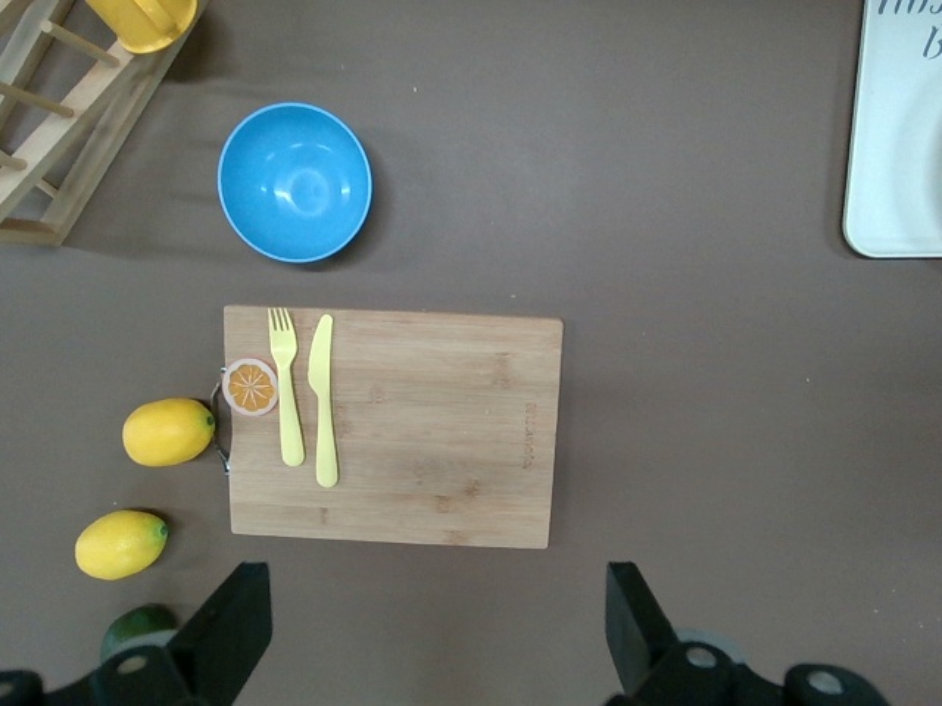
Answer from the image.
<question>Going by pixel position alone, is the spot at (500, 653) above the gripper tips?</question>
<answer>no</answer>
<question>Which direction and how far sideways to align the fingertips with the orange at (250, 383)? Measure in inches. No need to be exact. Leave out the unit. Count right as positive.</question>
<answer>-8</answer>
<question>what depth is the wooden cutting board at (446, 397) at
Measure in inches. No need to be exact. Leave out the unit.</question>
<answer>22</answer>
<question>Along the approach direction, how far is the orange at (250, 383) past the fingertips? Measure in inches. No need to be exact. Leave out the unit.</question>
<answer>16</answer>
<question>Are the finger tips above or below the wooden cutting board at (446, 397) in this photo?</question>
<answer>below</answer>
